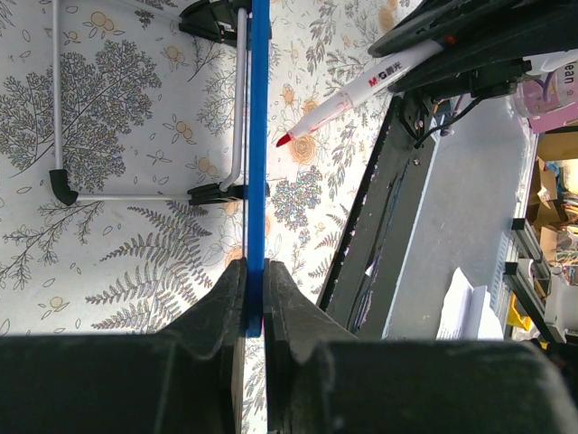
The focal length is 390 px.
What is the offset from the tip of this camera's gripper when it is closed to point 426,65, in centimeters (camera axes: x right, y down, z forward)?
(6.8, -8.3, 1.6)

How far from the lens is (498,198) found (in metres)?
0.845

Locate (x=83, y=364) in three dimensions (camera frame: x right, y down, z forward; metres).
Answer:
(-0.017, 0.012, 0.031)

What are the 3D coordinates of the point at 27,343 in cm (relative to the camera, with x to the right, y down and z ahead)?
(-2.3, 1.1, 3.2)

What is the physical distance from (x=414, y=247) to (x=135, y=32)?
0.465 metres

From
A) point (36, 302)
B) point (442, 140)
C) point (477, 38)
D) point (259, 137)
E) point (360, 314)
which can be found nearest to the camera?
point (259, 137)

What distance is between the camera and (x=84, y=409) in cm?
2.9

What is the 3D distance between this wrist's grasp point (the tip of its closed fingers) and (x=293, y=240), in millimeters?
264

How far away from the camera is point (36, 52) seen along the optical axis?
0.805 ft

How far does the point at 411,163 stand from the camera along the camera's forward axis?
587mm

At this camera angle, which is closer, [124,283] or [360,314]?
[124,283]

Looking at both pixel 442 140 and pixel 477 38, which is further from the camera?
pixel 442 140

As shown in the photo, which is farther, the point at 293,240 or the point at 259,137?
the point at 293,240

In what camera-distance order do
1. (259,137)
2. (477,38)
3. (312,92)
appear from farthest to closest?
(312,92)
(477,38)
(259,137)

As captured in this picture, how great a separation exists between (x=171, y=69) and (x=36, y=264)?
0.595 ft

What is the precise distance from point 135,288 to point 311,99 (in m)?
0.276

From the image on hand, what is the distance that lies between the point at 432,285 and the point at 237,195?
1.352ft

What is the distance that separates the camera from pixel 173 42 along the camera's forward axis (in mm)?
315

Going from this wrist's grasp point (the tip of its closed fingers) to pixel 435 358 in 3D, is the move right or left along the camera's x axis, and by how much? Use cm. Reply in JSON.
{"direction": "right", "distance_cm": 2.4}

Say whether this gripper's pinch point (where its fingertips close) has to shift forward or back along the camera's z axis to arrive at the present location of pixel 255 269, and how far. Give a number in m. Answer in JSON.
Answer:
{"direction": "back", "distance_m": 0.026}

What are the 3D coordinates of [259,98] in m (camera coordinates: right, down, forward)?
(-0.010, -0.040, 0.130)

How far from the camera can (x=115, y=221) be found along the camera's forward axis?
28.0 centimetres

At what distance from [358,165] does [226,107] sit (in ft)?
0.683

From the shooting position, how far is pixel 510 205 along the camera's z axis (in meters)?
0.899

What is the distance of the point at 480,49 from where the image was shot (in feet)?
0.501

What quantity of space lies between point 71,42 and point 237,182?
0.543 feet

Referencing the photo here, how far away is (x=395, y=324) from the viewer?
54.6 cm
